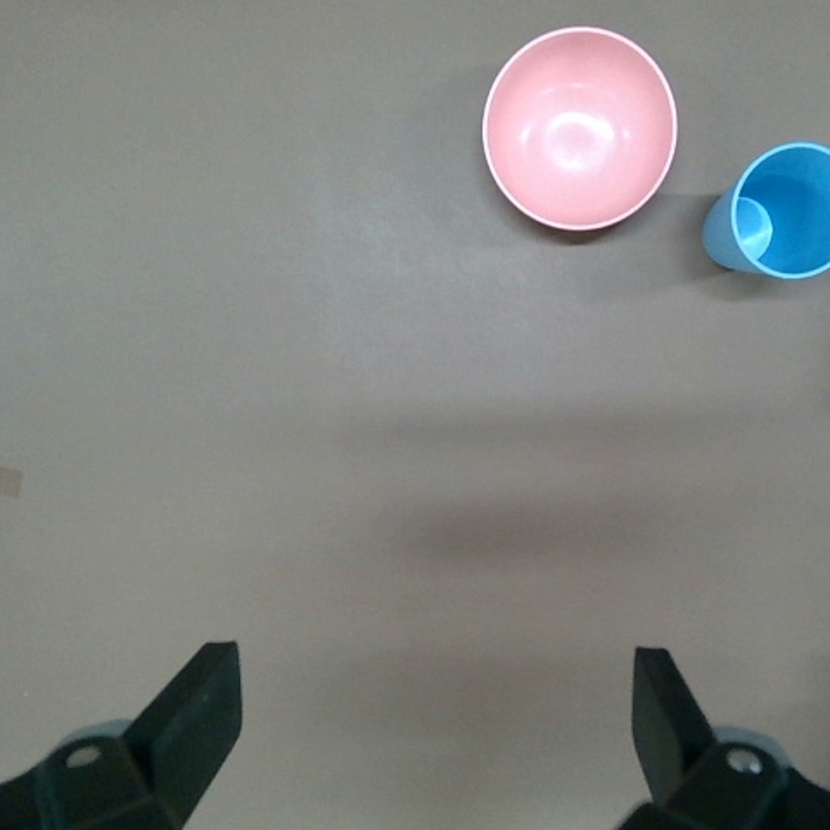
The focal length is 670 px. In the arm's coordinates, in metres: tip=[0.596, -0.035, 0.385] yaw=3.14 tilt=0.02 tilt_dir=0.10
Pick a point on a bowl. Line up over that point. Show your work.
Bowl: pixel (580, 121)
Spot straight below the gripper: (477, 434)
Error right in the picture ≈ 0.082 m
Error up in the picture ≈ 0.239 m
Picture right, in the arm's axes = (cos(yaw), sin(yaw)) = (cos(3.14), sin(3.14)) = (-1.000, 0.002)
Picture up, in the arm's axes = (-sin(yaw), cos(yaw)) = (-0.002, -1.000)
Move = error right × picture right + error up × picture up = 0.082 × (-1.000, 0.002) + 0.239 × (-0.002, -1.000) = (-0.082, -0.239) m
Target = tip + move = (0.596, -0.035) + (-0.082, -0.239) = (0.514, -0.274) m
Length of the move = √((-0.082)² + (-0.239)²) = 0.253 m
Lined up to begin with (within 0.02 m)? 0.253 ≥ 0.02, so no
